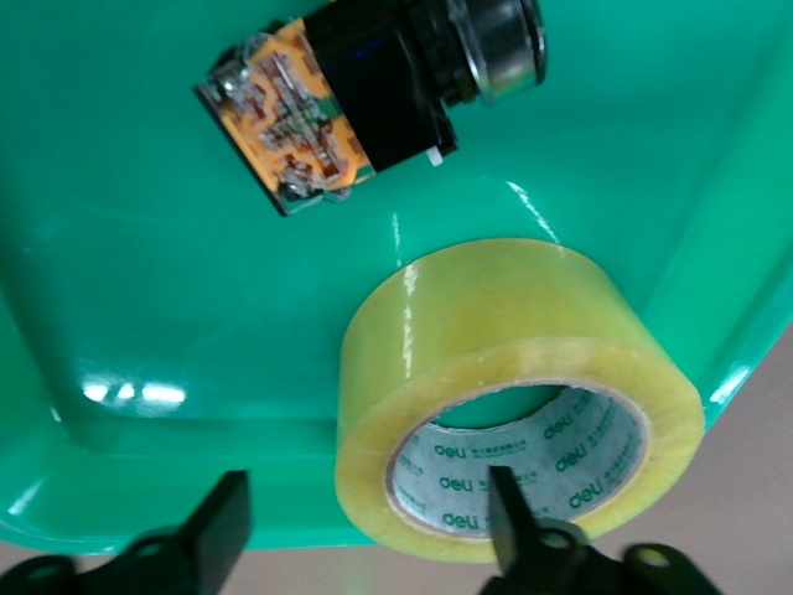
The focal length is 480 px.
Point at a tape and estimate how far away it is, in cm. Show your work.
Position in the image: (513, 325)
Edges: (338, 434), (668, 358)
Apparent size = sqrt((668 - 338)^2 + (434 - 358)^2) = 339 px
Physical size: about 9.1 cm
Depth = focal length * physical size / apparent size = 480 * 9.1 / 339 = 12.9 cm
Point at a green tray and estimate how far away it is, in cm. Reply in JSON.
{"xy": [175, 316], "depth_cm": 15.6}
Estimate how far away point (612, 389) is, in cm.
12.6
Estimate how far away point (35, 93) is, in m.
0.113
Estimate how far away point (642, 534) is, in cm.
28.2
